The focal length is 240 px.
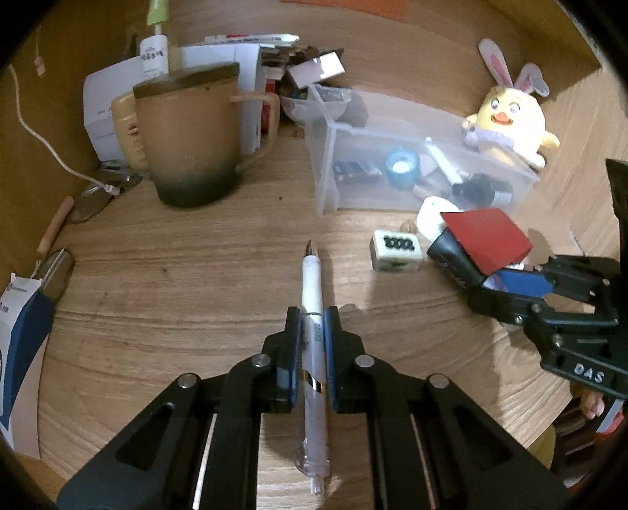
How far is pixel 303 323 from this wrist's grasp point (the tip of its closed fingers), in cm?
1.4

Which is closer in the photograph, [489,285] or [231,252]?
[489,285]

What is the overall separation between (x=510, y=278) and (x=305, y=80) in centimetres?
32.0

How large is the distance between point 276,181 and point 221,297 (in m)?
0.131

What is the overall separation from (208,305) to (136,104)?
0.156 meters

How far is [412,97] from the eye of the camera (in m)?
0.357

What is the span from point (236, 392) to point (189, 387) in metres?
0.017

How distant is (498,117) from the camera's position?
289 millimetres

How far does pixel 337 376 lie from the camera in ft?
0.237

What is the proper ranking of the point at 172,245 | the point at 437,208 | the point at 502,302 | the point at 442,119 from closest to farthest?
the point at 502,302 < the point at 172,245 < the point at 437,208 < the point at 442,119

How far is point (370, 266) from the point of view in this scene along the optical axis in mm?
167

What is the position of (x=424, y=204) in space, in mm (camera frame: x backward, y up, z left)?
(-187, 42, -94)

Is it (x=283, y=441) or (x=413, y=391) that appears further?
(x=283, y=441)

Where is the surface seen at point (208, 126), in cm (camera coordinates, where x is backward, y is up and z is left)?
(-14.4, 9.1, 7.6)

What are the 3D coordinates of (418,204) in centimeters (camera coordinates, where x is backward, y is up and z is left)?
(-20.6, 4.5, -9.6)

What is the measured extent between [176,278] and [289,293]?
0.256 feet

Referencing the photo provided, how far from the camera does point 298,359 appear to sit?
82 millimetres

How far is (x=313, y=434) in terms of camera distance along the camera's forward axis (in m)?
0.083

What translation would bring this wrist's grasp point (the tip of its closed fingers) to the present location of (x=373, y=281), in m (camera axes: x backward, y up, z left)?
(-0.028, 0.016, -0.040)

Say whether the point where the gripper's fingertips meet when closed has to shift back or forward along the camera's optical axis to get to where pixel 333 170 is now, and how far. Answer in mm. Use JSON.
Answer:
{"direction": "forward", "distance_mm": 37}

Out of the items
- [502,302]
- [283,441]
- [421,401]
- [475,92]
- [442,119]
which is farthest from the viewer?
[475,92]

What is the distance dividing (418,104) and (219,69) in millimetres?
262

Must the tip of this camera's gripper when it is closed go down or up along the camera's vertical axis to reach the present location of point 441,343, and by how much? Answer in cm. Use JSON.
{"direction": "down", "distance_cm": 2.2}

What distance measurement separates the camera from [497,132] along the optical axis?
28.8cm

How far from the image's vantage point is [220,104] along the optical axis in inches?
5.44

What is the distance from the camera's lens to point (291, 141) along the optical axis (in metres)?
0.292

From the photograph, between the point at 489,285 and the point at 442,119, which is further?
the point at 442,119
